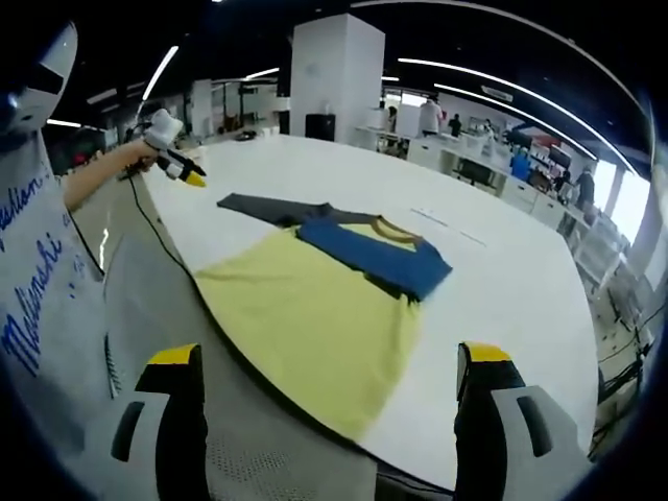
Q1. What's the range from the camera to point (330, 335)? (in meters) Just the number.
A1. 0.292

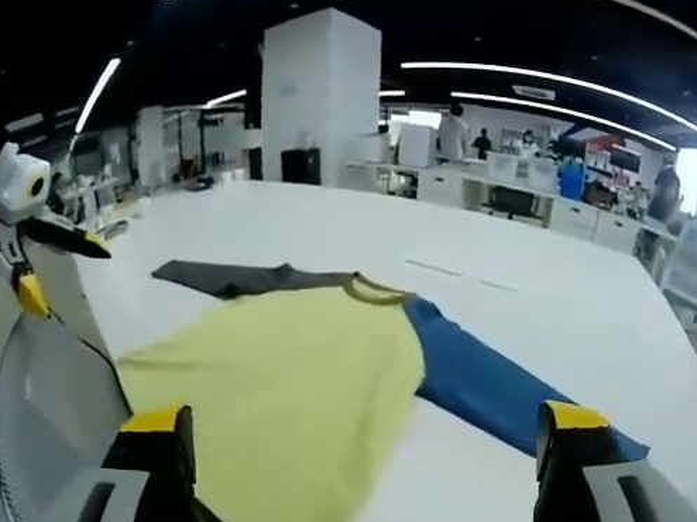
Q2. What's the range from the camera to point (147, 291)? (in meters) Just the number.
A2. 0.517

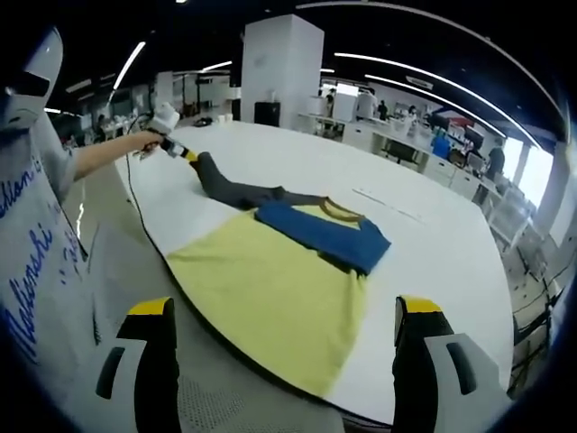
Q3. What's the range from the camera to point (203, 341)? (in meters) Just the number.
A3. 0.221

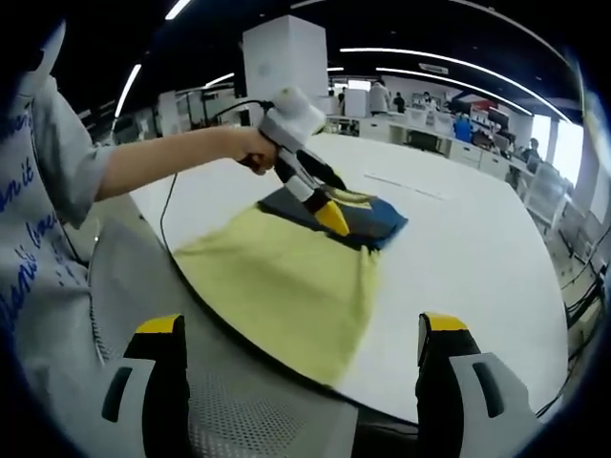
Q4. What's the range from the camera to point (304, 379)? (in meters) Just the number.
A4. 0.184

